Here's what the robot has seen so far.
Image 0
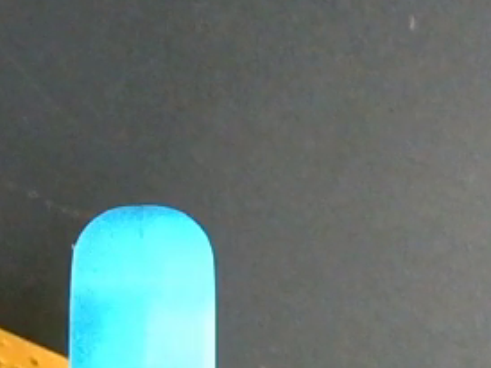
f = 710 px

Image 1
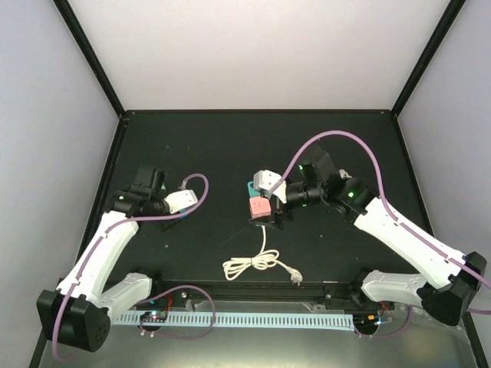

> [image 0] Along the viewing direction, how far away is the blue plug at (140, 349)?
roughly 3.0 in
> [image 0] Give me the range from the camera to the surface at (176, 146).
roughly 8.6 in
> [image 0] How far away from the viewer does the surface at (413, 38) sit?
roughly 8.3 in
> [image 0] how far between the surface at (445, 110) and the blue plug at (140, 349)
roughly 6.1 in
